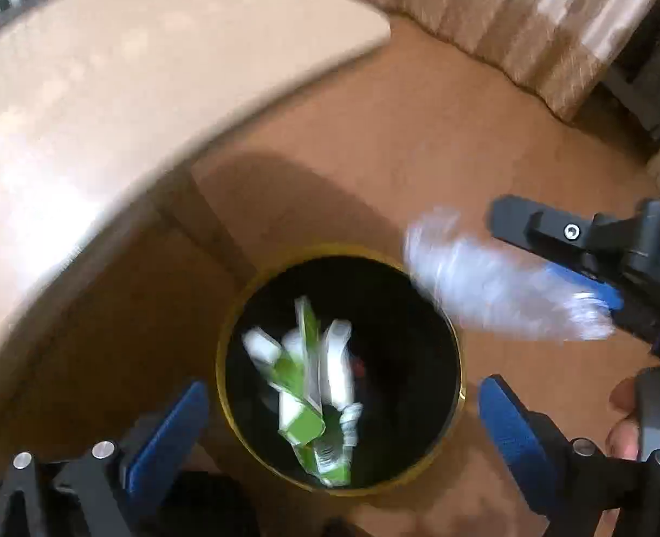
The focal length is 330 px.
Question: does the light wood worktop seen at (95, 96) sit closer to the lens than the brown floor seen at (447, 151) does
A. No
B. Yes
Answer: B

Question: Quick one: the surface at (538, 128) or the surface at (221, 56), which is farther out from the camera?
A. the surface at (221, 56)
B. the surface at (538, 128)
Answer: B

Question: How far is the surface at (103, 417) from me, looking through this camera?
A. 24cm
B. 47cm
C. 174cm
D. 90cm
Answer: B

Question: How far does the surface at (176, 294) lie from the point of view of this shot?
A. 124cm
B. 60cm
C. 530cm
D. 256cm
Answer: B

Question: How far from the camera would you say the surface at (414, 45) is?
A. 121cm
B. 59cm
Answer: A

